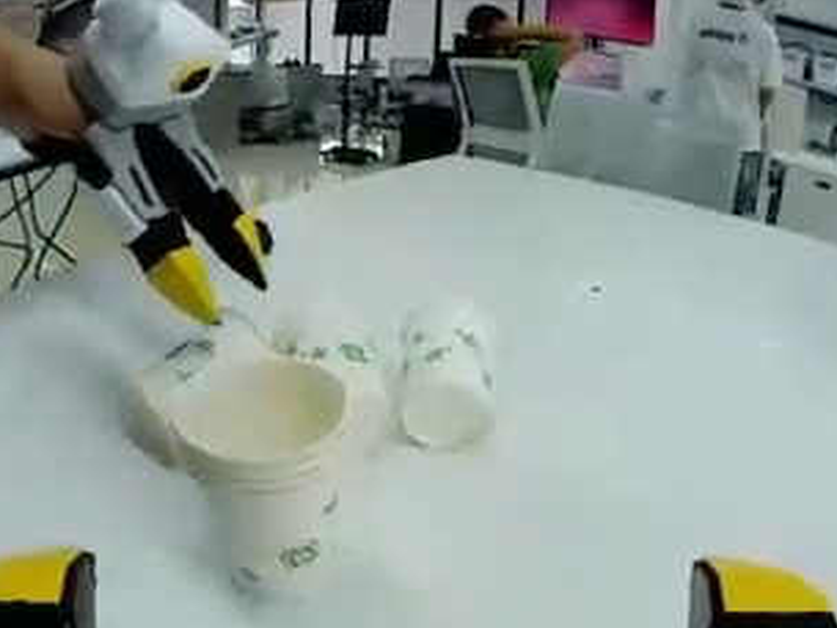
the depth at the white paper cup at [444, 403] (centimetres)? 34.5
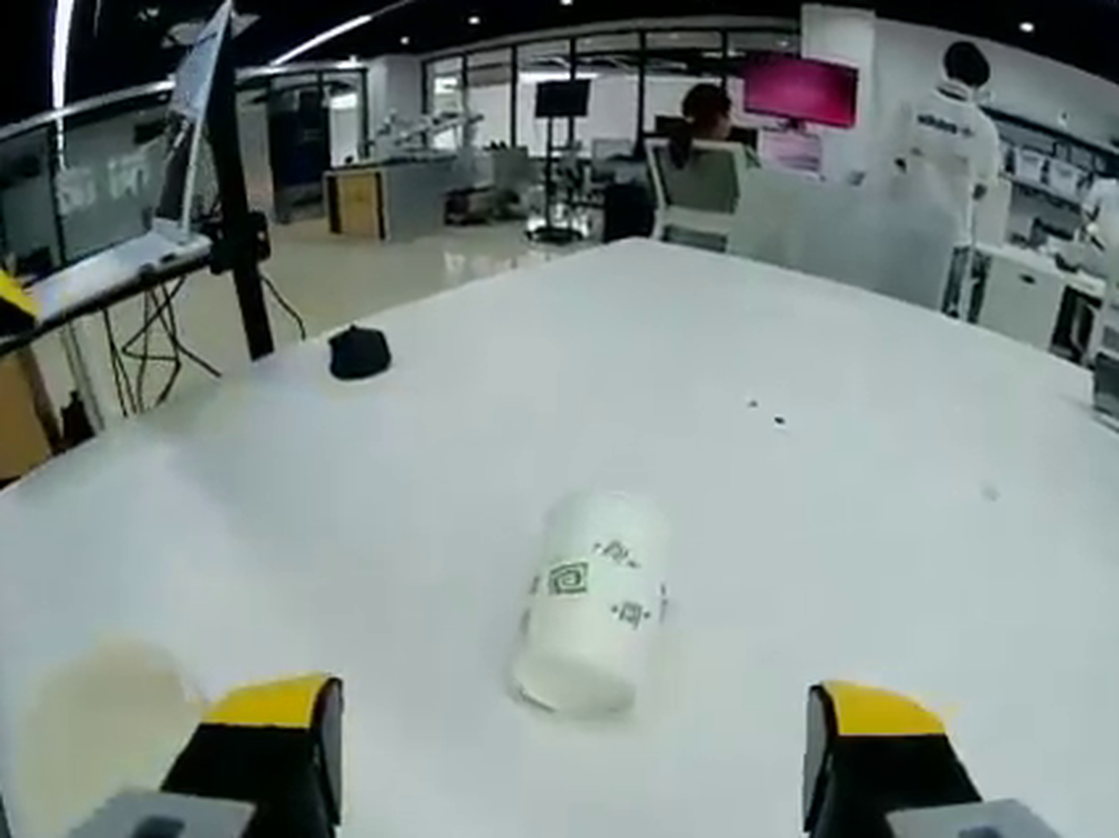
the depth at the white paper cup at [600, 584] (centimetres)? 21.6
